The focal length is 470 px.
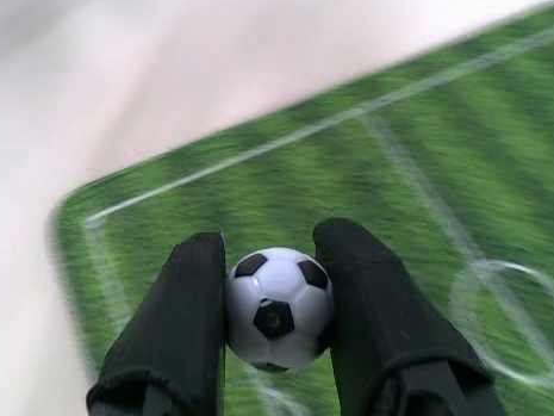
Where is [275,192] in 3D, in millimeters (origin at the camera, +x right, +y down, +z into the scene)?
(-1, -5, 163)

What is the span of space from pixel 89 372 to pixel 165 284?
82 mm

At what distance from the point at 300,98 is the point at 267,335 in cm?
12.4

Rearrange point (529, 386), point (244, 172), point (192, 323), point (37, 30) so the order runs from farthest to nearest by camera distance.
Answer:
point (37, 30) > point (244, 172) > point (529, 386) > point (192, 323)

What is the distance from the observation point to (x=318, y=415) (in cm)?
12.6

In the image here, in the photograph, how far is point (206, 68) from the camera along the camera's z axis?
197mm

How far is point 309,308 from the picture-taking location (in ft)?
0.263

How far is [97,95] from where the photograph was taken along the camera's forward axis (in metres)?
0.193

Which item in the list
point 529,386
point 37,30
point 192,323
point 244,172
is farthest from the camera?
point 37,30

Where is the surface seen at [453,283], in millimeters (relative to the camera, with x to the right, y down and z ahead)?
(54, 23, 147)

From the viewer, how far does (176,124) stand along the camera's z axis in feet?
0.595

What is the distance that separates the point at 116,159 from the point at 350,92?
0.094 meters

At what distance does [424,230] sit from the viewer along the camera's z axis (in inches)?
6.12

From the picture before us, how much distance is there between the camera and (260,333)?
0.080 metres

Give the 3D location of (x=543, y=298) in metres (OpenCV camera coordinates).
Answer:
(0.079, 0.027, 0.143)

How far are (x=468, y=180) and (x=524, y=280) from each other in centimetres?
3.7

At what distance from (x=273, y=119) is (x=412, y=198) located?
59 millimetres

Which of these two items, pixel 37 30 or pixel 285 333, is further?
pixel 37 30

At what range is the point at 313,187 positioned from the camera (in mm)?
164

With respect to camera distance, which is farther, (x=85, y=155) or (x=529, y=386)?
(x=85, y=155)

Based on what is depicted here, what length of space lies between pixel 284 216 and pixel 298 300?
8.0cm

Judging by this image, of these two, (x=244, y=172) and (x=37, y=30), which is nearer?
(x=244, y=172)

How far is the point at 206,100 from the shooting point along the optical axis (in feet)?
0.614
